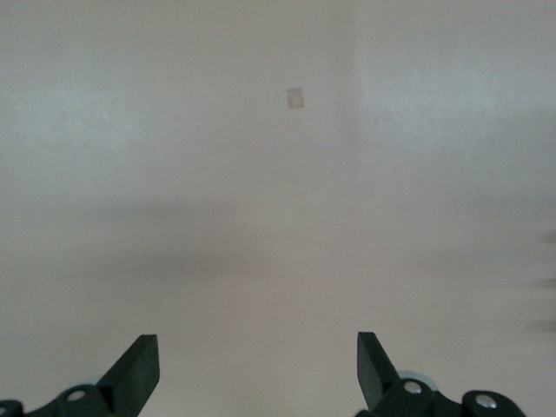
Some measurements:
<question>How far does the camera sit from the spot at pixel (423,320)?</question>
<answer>The spot at pixel (423,320) sits about 22.2 in away.</answer>
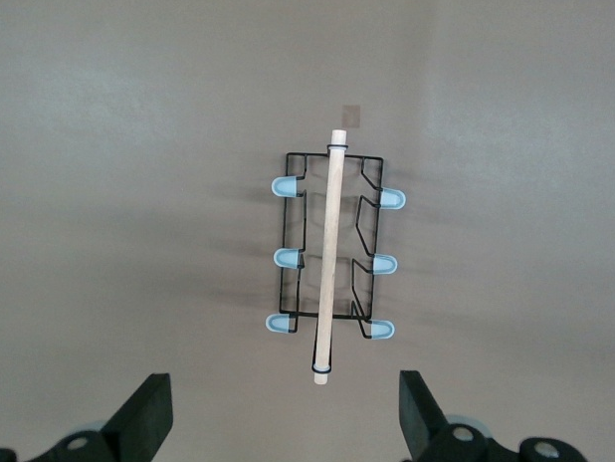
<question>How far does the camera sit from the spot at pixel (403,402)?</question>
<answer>The spot at pixel (403,402) sits about 5.6 in away.</answer>
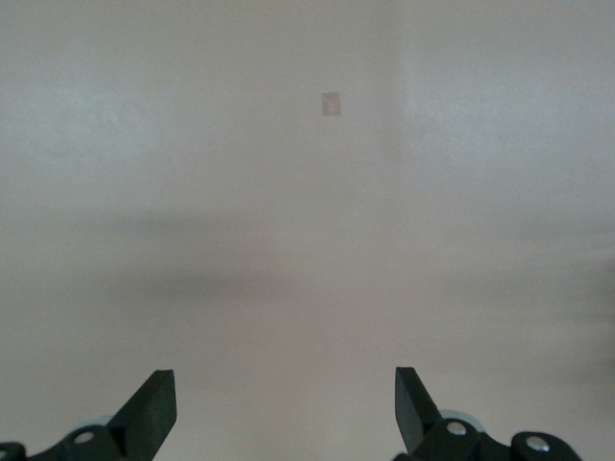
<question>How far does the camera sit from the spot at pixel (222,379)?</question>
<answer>The spot at pixel (222,379) sits about 22.8 in away.</answer>
